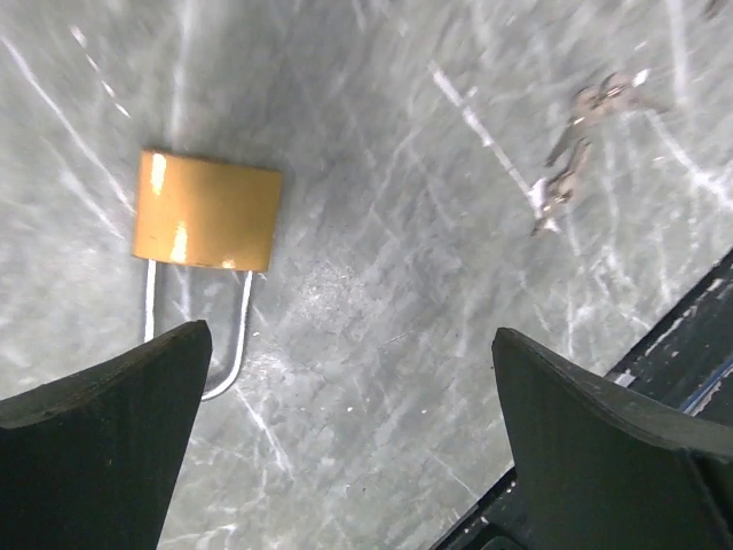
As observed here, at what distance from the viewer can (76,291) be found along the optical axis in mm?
216

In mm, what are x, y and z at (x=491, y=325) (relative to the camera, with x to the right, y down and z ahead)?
(71, 29, 278)

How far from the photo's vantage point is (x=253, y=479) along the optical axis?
0.267m

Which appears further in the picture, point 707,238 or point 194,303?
point 707,238

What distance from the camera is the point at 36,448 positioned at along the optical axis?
7.3 centimetres

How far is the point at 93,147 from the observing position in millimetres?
202

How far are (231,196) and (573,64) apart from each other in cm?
17.9

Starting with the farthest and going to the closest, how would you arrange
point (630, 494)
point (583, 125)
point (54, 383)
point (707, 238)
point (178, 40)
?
point (707, 238), point (583, 125), point (178, 40), point (54, 383), point (630, 494)

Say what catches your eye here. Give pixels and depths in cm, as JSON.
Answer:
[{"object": "brass padlock", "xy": [207, 212], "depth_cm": 20.4}]

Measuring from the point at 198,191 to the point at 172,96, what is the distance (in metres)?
0.042

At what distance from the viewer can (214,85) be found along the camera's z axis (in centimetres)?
20.7

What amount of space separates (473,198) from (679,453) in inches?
7.98

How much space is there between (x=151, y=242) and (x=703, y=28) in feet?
0.974

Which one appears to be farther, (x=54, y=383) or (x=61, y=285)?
(x=61, y=285)

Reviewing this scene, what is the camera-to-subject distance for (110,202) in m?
0.210

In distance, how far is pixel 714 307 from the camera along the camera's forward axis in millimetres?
318

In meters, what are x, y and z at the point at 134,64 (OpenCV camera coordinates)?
(-0.093, -0.084, 0.198)

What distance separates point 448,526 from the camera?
316 mm
